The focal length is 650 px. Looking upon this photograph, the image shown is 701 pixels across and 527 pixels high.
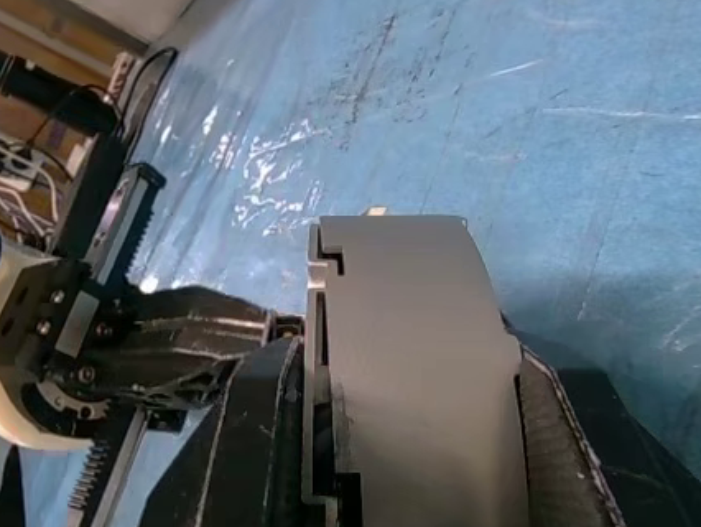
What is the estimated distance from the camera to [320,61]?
353 millimetres

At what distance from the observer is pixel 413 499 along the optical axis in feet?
0.242

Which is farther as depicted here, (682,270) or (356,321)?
(682,270)

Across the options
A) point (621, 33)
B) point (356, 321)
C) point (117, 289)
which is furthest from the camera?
point (117, 289)

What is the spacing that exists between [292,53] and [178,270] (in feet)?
0.532

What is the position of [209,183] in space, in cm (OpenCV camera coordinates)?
(-10.0, -5.6, 46.3)

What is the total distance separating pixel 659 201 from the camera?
13.4cm

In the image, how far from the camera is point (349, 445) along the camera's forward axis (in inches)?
3.01

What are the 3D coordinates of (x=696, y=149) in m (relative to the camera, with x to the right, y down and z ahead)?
(0.068, -0.022, 0.131)

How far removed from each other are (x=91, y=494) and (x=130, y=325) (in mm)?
52

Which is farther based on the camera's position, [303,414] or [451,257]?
[451,257]

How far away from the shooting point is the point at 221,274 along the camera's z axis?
35.8 centimetres

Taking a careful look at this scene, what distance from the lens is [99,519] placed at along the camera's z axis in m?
0.182

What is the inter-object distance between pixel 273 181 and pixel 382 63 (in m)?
0.093

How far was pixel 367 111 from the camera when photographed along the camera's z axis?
0.897 feet

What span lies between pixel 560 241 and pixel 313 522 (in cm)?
10.2

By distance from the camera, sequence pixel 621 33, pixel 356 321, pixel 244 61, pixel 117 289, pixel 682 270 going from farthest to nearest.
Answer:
pixel 244 61 → pixel 117 289 → pixel 621 33 → pixel 682 270 → pixel 356 321

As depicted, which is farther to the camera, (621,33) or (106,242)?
(106,242)

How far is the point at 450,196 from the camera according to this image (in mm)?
198

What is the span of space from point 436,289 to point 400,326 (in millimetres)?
11

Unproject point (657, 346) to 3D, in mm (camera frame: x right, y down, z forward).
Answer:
(56, 15, 121)

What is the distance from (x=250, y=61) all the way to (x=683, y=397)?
443 mm

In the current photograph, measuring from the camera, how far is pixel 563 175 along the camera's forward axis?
160 millimetres
